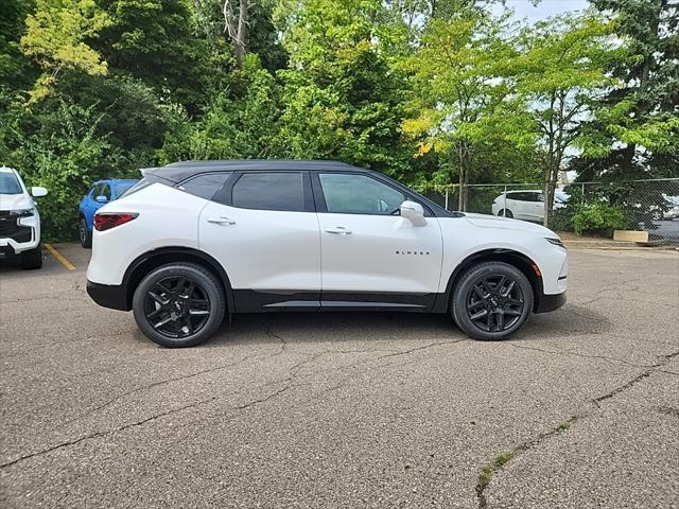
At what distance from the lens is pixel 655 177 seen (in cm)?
1470

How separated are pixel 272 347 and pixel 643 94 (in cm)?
1509

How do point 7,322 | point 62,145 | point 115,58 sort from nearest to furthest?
1. point 7,322
2. point 62,145
3. point 115,58

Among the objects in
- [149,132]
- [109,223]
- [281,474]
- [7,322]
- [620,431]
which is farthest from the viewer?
[149,132]

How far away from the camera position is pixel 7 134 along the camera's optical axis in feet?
39.8

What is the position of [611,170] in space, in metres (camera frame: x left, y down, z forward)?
(-8.82, -2.73, 15.35)

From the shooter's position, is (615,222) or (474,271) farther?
(615,222)

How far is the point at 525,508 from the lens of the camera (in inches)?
81.6

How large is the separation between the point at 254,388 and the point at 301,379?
14.3 inches

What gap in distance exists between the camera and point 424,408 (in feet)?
9.89

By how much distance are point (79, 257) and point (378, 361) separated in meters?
8.35

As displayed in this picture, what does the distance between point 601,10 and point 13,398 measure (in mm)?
17622

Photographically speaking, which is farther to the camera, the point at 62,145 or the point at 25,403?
the point at 62,145

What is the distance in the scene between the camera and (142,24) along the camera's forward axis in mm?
17938

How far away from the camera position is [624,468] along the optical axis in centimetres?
237

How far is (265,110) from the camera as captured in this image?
18062mm

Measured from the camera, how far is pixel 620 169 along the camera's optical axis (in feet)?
49.9

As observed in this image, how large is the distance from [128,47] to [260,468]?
61.4ft

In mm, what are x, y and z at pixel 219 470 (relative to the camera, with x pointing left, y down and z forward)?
(596, 1069, 2346)

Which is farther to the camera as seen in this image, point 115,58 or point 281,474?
point 115,58

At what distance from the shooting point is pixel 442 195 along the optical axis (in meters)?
19.2

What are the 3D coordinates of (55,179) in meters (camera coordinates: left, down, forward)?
(7.00, -1.85, 11.70)

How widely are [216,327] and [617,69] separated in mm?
15905
